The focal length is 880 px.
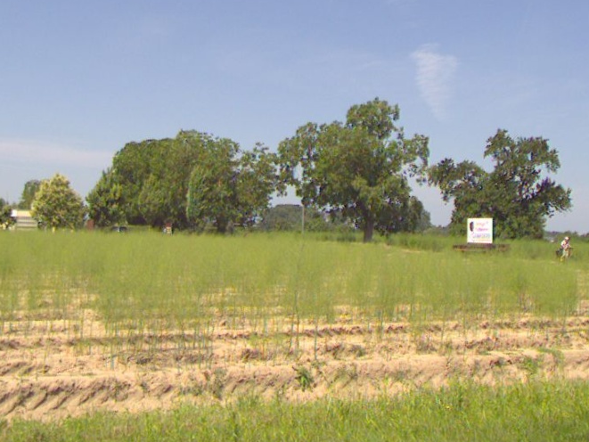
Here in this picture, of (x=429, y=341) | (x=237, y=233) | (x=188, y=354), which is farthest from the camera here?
(x=237, y=233)

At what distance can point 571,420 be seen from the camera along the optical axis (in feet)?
25.3

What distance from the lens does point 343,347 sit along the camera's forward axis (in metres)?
13.7

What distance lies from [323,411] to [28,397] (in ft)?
9.97

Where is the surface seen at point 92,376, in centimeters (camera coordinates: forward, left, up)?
(909, 215, -159)

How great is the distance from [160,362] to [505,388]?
381 centimetres

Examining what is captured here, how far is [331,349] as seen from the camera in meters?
13.6

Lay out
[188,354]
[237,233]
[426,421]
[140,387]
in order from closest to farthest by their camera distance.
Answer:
[426,421], [140,387], [188,354], [237,233]

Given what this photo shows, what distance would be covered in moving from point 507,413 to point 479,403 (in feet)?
2.69

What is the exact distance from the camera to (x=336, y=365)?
11.0m

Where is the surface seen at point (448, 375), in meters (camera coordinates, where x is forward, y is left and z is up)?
(10.29, -1.75, -1.72)

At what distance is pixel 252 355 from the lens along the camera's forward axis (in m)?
10.8

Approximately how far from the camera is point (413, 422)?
23.2 ft

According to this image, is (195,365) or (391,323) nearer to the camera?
(195,365)

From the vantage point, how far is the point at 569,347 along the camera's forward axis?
13729 mm

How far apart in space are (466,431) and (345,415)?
0.97m

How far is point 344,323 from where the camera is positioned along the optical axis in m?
16.3

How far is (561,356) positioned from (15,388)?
8407mm

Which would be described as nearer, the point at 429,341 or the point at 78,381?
the point at 78,381

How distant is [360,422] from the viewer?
25.0 ft

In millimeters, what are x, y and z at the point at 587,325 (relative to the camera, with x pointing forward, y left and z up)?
(17340, -5528, -1941)

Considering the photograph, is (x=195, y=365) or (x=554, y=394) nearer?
(x=554, y=394)

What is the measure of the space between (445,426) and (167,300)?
5.83 m
